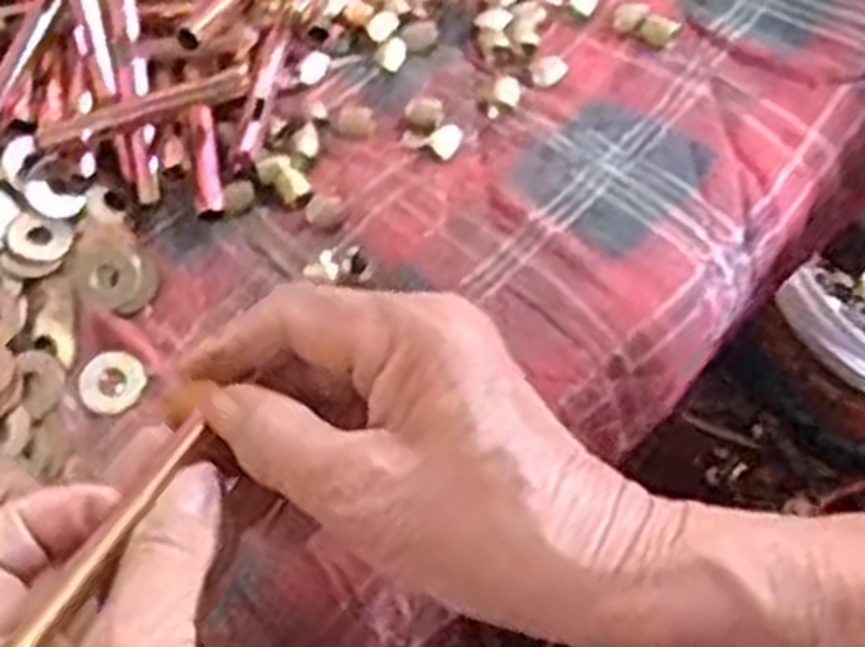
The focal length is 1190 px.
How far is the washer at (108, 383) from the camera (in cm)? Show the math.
Edge pixels: (76, 383), (147, 383)
Actual size: about 2.6 cm
Size in pixels = 147 - 76 = 71 px
Depth = focal length * actual size / size in pixels = 1190 * 2.6 / 71 = 43.6 cm
